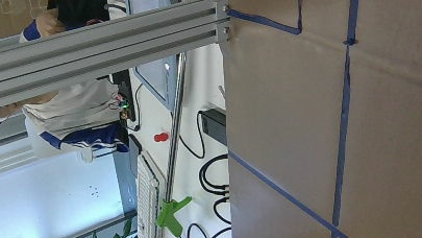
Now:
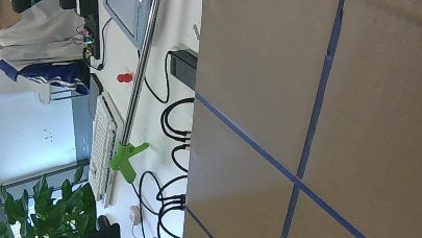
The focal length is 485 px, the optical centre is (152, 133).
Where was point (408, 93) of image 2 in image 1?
[420, 144]
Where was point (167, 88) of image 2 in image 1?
[202, 145]
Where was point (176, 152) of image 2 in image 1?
[218, 206]
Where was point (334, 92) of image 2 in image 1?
[354, 146]
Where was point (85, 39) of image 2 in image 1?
[120, 103]
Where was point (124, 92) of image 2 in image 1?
[162, 150]
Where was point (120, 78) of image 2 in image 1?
[157, 138]
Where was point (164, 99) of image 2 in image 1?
[200, 155]
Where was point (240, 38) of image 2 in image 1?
[262, 101]
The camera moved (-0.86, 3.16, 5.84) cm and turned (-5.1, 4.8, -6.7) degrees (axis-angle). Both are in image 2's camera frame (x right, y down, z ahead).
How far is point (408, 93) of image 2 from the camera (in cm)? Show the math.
Match in image 1: (420, 144)
Lens distortion: small
Corrected for the turn = (420, 144) rotated by (5.1, -4.8, 6.7) degrees = (369, 129)
Shift in x = 369 − 408 = -39 px
Pixels from centre = 369 − 152 = 217 px
Depth = (focal length × move right − pixels from centre × move ahead) / shift = (485 × (-0.86) − 217 × 5.84) / (-39) = (-417.1 − 1267.28) / (-39) = -1684.38 / (-39) = 43.2 cm
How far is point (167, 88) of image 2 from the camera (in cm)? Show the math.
Match in image 1: (202, 145)
Lens distortion: small
Corrected for the turn = (202, 145) rotated by (5.1, -4.8, 6.7) degrees = (162, 105)
Shift in y = 105 − 88 = 17 px
Pixels from centre = 105 − 133 = -28 px
Depth = (focal length × move down − pixels from centre × move ahead) / shift = (485 × 3.16 − (-28) × 5.84) / 17 = (1532.6 − (-163.52)) / 17 = 1696.12 / 17 = 99.8 cm
